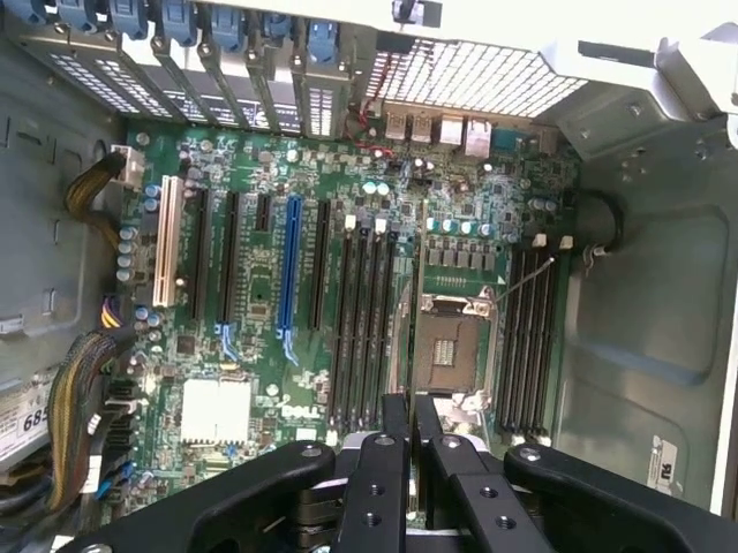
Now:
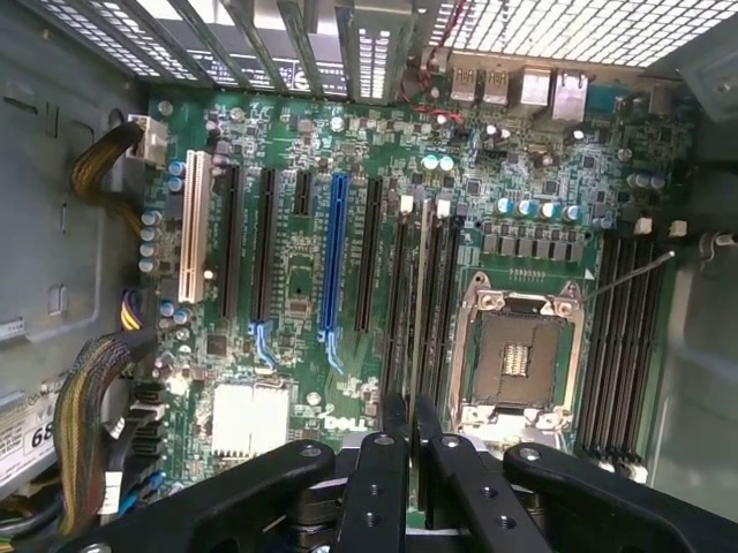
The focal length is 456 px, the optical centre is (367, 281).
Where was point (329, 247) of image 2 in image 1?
[285, 258]
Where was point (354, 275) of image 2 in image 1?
[307, 282]
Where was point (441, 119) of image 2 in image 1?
[378, 153]
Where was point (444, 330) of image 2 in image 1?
[383, 328]
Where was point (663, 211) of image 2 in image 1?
[556, 228]
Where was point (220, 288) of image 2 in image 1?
[190, 294]
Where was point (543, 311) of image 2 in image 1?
[465, 311]
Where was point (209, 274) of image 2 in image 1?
[180, 282]
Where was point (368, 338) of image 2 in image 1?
[319, 335]
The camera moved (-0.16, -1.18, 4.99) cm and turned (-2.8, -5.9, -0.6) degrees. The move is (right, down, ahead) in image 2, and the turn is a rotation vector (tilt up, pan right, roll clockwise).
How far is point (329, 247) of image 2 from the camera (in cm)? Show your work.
Match in image 1: (285, 258)
Lens distortion: small
Corrected for the turn = (285, 258) rotated by (2.8, 5.9, 0.6) degrees = (333, 235)
Shift in y = 235 - 247 = -12 px
Pixels from centre = 235 - 281 = -46 px
Depth = (focal length * move down - pixels from centre * move ahead) / shift = (456 * (-1.18) - (-46) * 4.99) / (-12) = (-538.08 - (-229.54)) / (-12) = -308.54 / (-12) = 25.7 cm
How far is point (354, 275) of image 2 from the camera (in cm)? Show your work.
Match in image 1: (307, 282)
Lens distortion: small
Corrected for the turn = (307, 282) rotated by (2.8, 5.9, 0.6) degrees = (354, 259)
Shift in y = 259 - 275 = -16 px
Pixels from centre = 259 - 281 = -22 px
Depth = (focal length * move down - pixels from centre * move ahead) / shift = (456 * (-1.18) - (-22) * 4.99) / (-16) = (-538.08 - (-109.78)) / (-16) = -428.3 / (-16) = 26.8 cm
